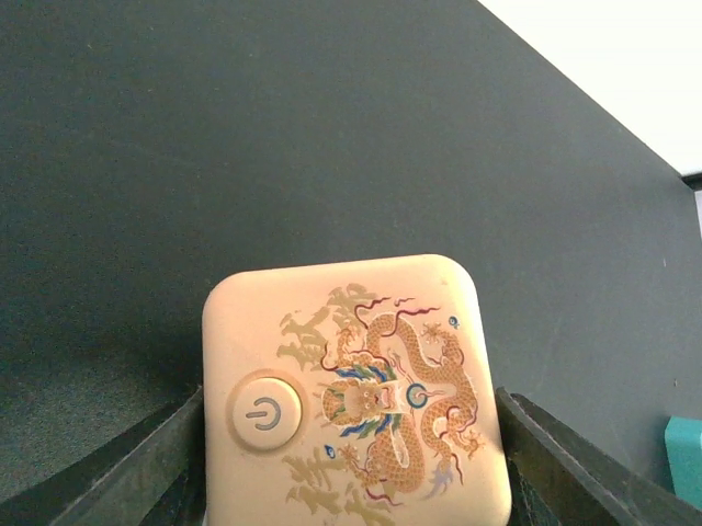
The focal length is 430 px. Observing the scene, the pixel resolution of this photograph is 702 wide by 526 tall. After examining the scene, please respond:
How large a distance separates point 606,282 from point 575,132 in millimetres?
137

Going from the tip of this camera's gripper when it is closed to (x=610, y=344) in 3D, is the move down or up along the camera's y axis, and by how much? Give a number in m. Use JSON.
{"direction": "down", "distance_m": 0.038}

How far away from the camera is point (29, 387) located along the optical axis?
0.100 metres

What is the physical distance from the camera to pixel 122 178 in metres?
0.120

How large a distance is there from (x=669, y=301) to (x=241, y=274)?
0.639m

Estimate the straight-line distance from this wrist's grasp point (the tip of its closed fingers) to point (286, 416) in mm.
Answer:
22

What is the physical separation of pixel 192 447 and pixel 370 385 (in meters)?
0.038

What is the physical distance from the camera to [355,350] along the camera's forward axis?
0.272ft

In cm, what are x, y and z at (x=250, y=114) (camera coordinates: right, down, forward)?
(-3.5, -5.2, 15.1)

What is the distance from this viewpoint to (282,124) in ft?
0.523

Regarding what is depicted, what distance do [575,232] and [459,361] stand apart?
0.312 meters

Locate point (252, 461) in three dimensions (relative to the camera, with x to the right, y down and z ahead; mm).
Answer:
(-17, 36, 77)

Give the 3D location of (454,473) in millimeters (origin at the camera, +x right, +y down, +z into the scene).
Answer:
(19, 38, 77)

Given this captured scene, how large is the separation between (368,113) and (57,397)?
0.508ft

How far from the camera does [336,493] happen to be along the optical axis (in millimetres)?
76

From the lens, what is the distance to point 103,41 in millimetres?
121

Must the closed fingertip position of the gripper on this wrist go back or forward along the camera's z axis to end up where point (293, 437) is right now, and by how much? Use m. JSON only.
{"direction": "back", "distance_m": 0.018}

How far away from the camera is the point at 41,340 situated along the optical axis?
0.103m

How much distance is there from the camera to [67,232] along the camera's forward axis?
0.110 metres

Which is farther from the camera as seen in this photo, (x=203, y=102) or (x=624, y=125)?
(x=624, y=125)

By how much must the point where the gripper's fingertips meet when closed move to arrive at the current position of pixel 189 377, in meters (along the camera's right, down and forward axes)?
(-0.047, 0.000, 0.030)

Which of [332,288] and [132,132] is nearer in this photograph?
[332,288]

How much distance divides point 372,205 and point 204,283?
0.273 feet

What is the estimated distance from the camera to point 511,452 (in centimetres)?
8.7

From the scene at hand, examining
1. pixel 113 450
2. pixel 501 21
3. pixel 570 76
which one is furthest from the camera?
pixel 570 76

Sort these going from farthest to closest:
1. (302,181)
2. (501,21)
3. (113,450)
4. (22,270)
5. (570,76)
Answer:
(570,76) → (501,21) → (302,181) → (22,270) → (113,450)

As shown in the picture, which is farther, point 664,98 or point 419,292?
point 664,98
